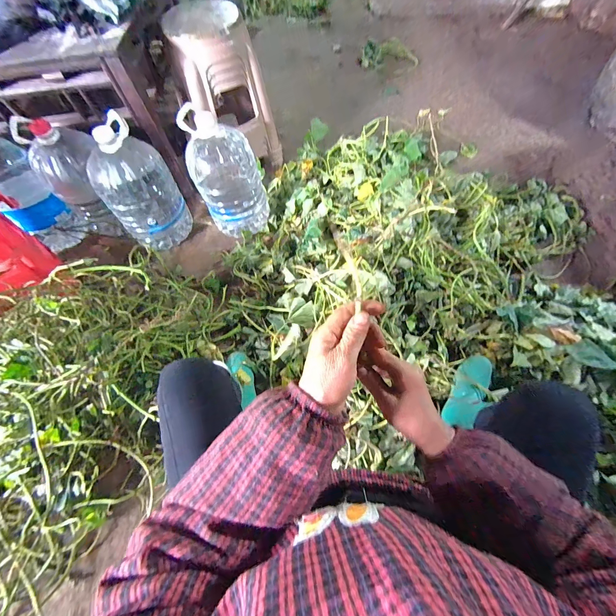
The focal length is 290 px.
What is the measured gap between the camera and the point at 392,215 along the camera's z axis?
97.7 cm

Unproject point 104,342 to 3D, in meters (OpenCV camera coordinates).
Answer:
(-0.503, 0.085, 0.715)

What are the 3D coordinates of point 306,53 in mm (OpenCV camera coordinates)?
(-13, -1760, 1995)

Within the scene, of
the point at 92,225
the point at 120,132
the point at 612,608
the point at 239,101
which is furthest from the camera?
the point at 239,101

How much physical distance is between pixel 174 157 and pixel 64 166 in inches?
14.70

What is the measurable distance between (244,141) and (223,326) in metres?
0.663

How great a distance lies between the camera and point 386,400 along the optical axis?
0.326m

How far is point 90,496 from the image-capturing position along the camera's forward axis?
67.4cm

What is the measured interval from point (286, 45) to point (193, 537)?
9.179 ft

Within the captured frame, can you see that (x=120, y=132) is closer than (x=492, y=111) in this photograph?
Yes

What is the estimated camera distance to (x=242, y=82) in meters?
1.114

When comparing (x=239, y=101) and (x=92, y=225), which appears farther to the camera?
(x=239, y=101)

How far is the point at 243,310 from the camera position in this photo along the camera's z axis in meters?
0.980

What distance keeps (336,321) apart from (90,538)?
85.0 cm

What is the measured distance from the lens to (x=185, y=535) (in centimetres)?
24.9

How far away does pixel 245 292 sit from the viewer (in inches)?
42.48

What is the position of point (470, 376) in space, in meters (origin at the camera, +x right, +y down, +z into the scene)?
(0.427, 0.181, 0.760)

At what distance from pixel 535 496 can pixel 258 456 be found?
0.887 feet

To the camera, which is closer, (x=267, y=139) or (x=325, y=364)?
(x=325, y=364)

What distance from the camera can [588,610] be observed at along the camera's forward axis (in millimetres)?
220

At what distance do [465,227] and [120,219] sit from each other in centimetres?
124.5

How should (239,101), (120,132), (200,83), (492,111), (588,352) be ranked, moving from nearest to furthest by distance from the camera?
1. (588,352)
2. (120,132)
3. (200,83)
4. (239,101)
5. (492,111)

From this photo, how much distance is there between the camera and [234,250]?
3.819 feet
